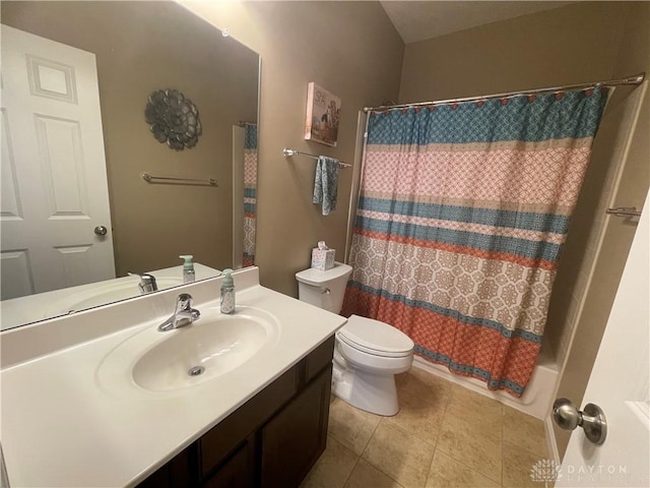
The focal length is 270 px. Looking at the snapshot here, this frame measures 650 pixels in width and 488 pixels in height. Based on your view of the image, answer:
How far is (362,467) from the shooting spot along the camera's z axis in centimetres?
127

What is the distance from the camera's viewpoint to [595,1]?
64.2 inches

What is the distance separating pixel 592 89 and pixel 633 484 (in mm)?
1700

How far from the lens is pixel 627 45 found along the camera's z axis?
1.51 m

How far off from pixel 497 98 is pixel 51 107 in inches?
76.3

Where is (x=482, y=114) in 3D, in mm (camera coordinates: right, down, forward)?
(933, -765, 1569)

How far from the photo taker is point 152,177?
886 mm

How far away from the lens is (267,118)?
4.06ft

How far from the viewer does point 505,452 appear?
1387 millimetres

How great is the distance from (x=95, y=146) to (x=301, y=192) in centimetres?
92

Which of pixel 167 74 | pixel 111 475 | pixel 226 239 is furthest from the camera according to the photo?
pixel 226 239

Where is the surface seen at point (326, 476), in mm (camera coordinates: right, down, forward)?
(7, 1065, 1219)

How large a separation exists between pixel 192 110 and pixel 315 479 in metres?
1.63

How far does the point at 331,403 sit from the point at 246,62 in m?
1.85

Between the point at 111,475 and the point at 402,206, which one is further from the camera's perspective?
the point at 402,206

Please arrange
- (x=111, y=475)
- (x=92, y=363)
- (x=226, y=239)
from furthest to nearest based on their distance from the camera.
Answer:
1. (x=226, y=239)
2. (x=92, y=363)
3. (x=111, y=475)

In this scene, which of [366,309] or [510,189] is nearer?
[510,189]

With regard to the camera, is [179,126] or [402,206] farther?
[402,206]

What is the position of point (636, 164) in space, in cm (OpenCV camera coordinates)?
(137, -35, 117)

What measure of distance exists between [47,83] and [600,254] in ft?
7.17

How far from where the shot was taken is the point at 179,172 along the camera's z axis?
96 cm

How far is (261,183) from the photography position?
4.18ft

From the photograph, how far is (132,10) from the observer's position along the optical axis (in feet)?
2.58
